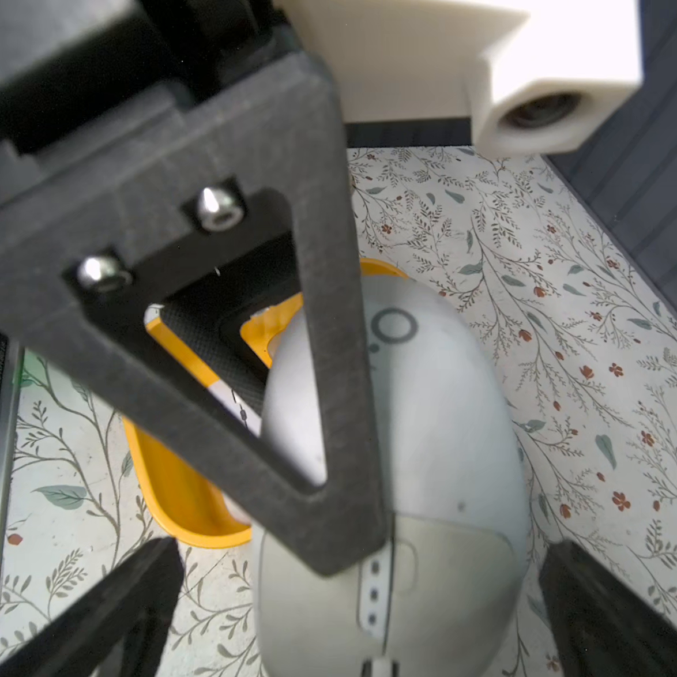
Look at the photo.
Prompt: Please tell me the depth of the mouse at (428, 480) as seen from the camera. Report lengths in millimetres.
Response: Roughly 79 mm

Prompt: Say the move that gets the fingers lined up with the mouse at (428, 480). Report lengths in millimetres.
Response: Right by 12 mm, up by 28 mm

